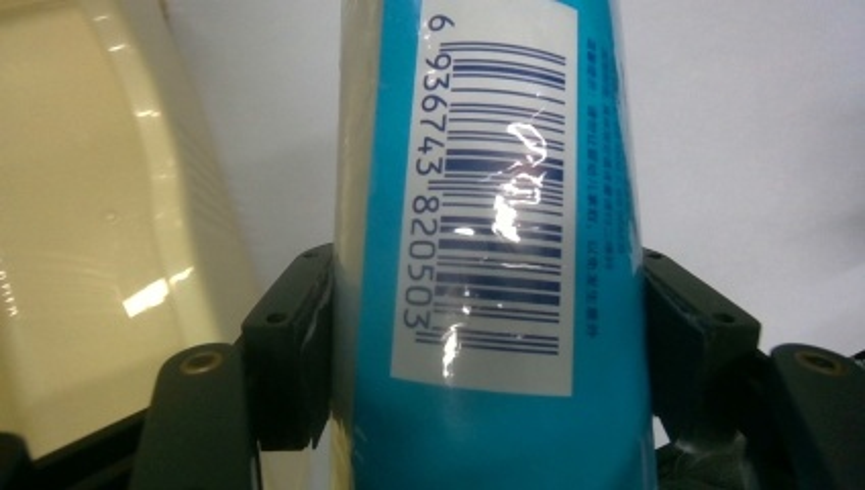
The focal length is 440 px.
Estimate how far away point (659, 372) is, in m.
0.080
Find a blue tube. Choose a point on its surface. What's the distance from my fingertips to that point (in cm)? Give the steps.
Where the fingertips would meet: pixel (470, 274), depth ≈ 11.4 cm
Blue tube: pixel (490, 205), depth ≈ 7.0 cm
Ahead = object depth − fingertip depth = 7.0 − 11.4 = -4.4 cm
Right of the fingertips ≈ 0.0 cm
Down from the fingertips ≈ -1.4 cm
Distance = √(ahead² + right² + down²) = √((-4.4)² + 0.0² + (-1.4)²) = 4.6 cm
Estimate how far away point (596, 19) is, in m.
0.081
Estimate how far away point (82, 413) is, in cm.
26.0
